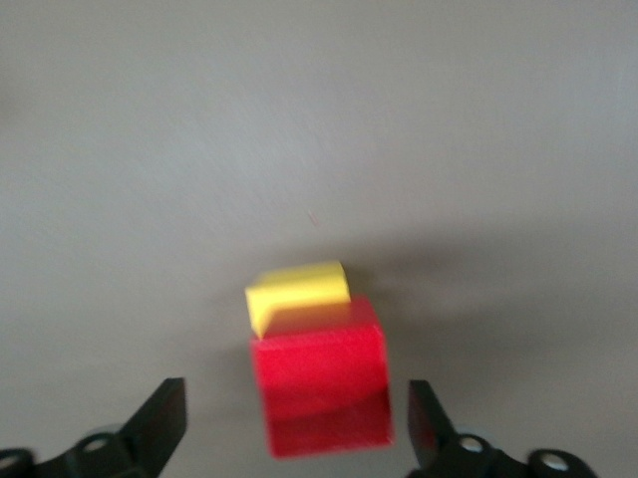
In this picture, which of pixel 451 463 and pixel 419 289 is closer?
pixel 451 463

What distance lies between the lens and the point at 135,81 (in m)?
0.229

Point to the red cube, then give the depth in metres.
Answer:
(320, 374), 0.161 metres

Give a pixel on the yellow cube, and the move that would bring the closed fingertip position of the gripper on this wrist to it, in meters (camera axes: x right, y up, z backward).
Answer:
(296, 291), offset (-0.004, 0.036, -0.047)

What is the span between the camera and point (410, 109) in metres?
0.229

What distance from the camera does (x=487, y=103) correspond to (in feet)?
0.751

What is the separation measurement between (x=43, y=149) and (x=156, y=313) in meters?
0.121

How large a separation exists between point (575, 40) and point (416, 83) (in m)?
0.096

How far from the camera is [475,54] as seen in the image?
0.226 metres

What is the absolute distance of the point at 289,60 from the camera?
0.227 metres

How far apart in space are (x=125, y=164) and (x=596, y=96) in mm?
287

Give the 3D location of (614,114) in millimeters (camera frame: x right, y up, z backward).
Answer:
(175, 77, -229)

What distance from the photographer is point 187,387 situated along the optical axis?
0.250m

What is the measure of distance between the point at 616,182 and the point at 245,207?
0.744ft

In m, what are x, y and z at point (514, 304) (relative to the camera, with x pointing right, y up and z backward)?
(0.122, -0.038, -0.242)

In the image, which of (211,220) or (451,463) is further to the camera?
(211,220)

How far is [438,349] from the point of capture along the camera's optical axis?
24.6cm

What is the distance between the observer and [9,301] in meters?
0.244

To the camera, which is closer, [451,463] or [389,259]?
[451,463]
